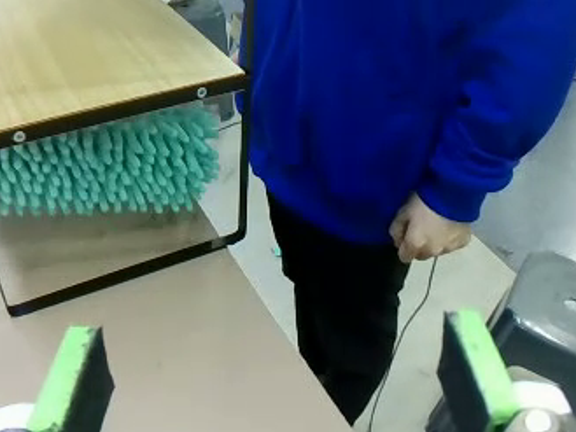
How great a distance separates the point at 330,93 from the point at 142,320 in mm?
281

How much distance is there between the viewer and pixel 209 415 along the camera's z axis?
0.409 m

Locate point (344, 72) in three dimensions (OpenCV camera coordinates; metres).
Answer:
(0.053, -0.133, 0.575)

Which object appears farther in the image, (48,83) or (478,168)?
(478,168)

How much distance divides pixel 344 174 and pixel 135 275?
0.249 meters

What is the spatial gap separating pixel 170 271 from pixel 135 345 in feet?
0.263

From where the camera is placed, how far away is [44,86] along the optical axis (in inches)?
16.04

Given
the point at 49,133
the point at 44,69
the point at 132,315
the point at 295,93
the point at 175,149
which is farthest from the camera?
the point at 295,93

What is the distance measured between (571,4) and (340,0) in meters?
0.204

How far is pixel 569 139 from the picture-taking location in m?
2.332

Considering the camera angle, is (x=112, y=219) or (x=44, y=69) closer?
(x=44, y=69)

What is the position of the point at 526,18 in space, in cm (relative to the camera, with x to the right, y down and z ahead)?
(19.1, -15.2, 45.9)

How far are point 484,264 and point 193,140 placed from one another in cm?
141.9

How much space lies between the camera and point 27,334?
441 mm

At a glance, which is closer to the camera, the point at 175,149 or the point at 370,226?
the point at 175,149

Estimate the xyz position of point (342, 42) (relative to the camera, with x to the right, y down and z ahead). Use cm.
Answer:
(5.1, -15.8, 56.1)

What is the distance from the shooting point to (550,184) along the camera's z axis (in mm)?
2093

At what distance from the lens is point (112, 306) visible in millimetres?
474

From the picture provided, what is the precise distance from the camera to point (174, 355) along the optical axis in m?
0.445

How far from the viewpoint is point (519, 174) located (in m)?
2.122

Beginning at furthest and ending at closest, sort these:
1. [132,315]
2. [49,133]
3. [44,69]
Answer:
[132,315] → [44,69] → [49,133]

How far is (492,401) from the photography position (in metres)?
0.111

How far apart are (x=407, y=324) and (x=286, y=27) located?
107.5 cm
